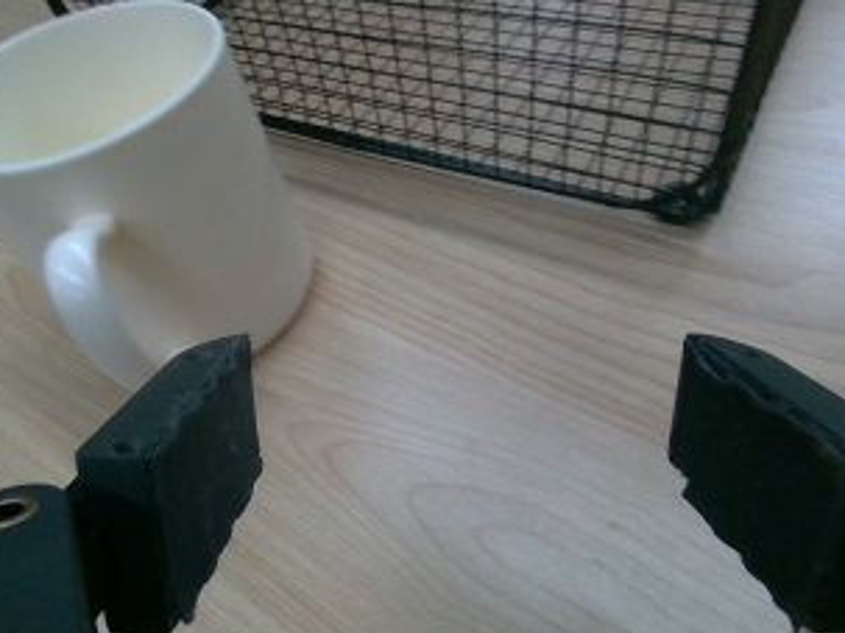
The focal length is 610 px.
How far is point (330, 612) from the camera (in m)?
0.155
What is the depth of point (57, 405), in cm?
20.8
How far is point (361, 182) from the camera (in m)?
0.257
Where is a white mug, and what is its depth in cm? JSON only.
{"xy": [135, 188], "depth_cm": 14.3}
